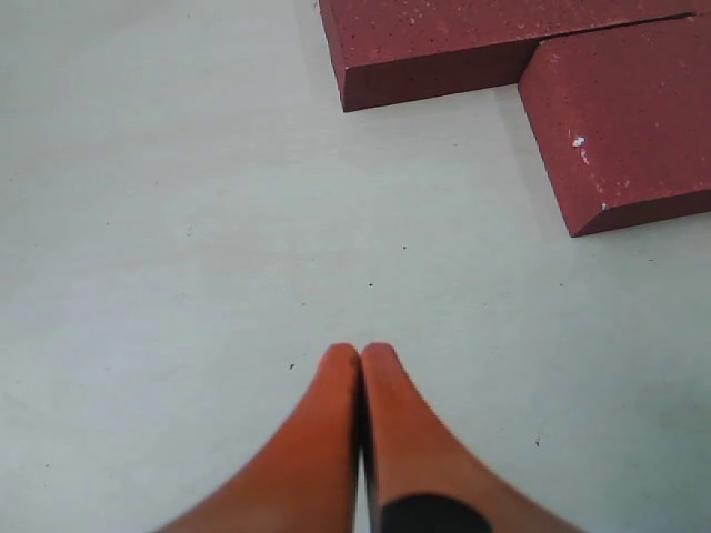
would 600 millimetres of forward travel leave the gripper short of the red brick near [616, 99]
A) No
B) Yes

A)

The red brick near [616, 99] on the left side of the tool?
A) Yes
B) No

B)

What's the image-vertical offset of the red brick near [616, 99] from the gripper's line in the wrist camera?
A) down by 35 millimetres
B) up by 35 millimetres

B)

